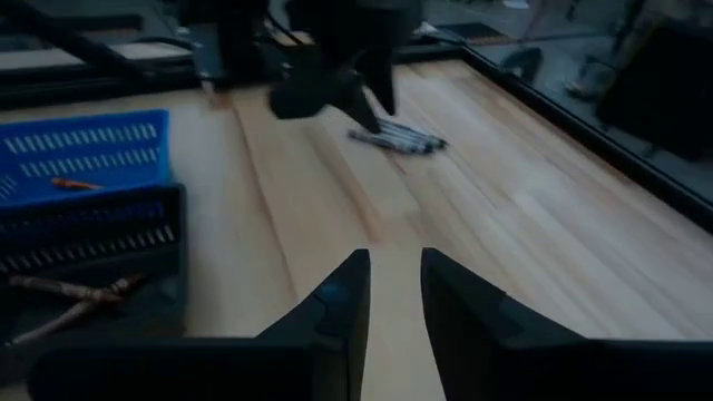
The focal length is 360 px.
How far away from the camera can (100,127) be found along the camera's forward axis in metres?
0.328

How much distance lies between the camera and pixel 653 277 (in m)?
0.302

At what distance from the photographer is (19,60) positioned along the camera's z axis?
19.37 inches

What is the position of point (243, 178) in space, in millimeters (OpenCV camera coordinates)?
(-116, -23, 359)

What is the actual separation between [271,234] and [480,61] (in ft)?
1.516

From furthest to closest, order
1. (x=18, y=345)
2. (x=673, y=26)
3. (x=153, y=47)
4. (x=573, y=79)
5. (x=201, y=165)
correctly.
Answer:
(x=573, y=79) → (x=673, y=26) → (x=153, y=47) → (x=201, y=165) → (x=18, y=345)

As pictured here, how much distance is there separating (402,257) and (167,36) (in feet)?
1.806

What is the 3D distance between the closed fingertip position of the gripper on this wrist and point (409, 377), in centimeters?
15.4

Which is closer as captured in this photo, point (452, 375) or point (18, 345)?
point (452, 375)

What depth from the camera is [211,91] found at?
0.475 m

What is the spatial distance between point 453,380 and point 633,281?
0.302 m

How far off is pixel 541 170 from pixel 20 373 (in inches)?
18.13

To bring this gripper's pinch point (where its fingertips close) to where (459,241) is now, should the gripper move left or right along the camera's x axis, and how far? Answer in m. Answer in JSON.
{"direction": "right", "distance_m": 0.077}

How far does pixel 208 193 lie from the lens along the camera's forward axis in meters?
0.341

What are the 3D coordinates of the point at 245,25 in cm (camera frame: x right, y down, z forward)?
(-14.8, -22.8, 46.5)

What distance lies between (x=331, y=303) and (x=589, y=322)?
27.3 centimetres

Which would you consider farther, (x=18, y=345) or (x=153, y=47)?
(x=153, y=47)

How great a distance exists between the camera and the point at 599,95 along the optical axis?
95.03 inches

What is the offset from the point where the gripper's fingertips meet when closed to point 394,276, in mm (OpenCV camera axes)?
(17, 41, 176)

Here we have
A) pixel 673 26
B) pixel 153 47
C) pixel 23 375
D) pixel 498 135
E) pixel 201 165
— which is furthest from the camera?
pixel 673 26

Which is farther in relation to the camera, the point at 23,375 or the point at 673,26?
the point at 673,26

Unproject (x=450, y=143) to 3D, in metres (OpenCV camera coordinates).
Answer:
(0.108, -0.070, 0.432)

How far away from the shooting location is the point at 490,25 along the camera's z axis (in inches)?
131.22

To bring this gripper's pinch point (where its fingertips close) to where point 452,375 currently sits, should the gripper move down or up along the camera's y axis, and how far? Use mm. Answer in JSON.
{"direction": "down", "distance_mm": 20}

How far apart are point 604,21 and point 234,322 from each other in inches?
172.78

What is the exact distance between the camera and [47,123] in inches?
12.27

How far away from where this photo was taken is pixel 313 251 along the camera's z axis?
0.299 metres
